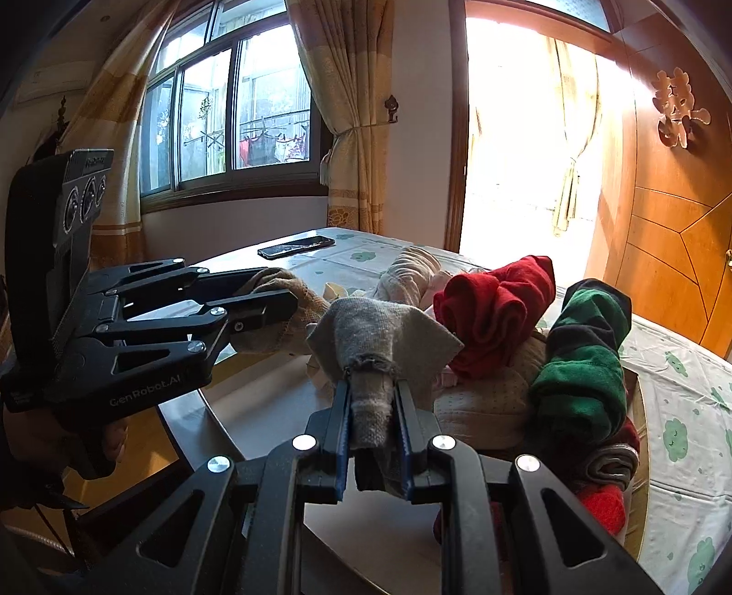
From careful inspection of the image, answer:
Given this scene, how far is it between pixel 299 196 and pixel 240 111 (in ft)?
2.39

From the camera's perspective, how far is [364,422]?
9.2 cm

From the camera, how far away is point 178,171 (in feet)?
4.68

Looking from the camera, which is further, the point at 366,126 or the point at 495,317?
the point at 366,126

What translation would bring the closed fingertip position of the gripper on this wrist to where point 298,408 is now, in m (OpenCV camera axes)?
(-0.053, 0.032, 0.067)

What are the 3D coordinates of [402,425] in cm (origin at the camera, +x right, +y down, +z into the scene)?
(1.1, 3.4, 8.4)

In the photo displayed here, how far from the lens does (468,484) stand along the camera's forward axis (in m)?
0.06

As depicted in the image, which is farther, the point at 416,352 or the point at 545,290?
the point at 545,290

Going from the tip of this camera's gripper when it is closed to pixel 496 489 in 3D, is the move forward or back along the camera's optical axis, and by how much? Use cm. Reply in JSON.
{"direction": "back", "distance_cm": 6.9}

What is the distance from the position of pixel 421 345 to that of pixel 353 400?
0.04m

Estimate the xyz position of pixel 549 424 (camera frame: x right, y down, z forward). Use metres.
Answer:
(0.102, 0.061, 0.128)

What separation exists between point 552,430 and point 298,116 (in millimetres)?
1534

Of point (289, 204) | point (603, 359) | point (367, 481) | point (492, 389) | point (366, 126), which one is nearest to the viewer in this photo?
point (367, 481)

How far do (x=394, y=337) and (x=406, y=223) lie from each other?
1.18m

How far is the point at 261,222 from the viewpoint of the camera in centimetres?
133.2

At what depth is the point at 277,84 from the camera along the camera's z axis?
1051 mm

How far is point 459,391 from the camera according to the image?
16.7 cm

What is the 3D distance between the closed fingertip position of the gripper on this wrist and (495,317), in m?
0.08

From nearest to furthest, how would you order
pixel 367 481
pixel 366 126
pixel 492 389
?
pixel 367 481 → pixel 492 389 → pixel 366 126

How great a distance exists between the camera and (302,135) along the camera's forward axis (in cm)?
117.1

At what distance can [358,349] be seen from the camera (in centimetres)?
11.2

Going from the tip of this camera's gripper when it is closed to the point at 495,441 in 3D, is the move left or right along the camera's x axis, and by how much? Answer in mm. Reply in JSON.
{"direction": "right", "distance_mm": 73}

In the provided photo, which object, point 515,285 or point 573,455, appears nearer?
point 573,455

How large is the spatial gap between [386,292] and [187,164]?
196.5 cm

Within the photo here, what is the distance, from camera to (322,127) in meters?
1.04

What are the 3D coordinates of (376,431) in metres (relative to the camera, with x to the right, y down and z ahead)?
(0.003, 0.039, 0.090)

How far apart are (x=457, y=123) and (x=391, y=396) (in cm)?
122.6
